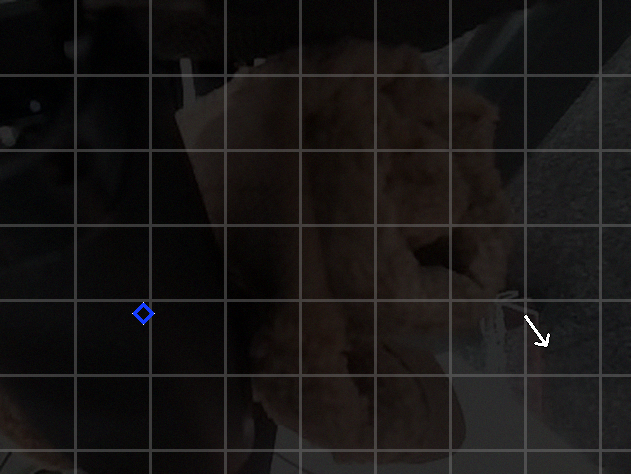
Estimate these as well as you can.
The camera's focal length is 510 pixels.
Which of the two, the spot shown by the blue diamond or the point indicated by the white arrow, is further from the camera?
point indicated by the white arrow
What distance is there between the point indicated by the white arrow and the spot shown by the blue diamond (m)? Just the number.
0.624
